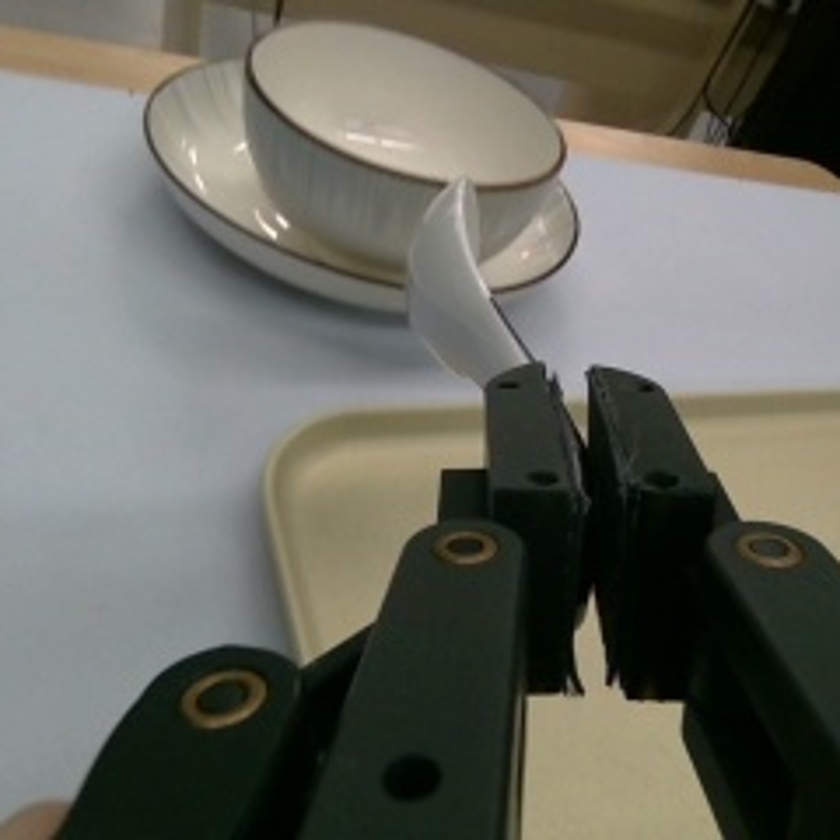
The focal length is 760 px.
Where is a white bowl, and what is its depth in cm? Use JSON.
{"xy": [383, 117], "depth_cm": 31.1}
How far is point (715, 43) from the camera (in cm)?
171.3
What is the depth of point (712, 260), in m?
0.428
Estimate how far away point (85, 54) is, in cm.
41.0
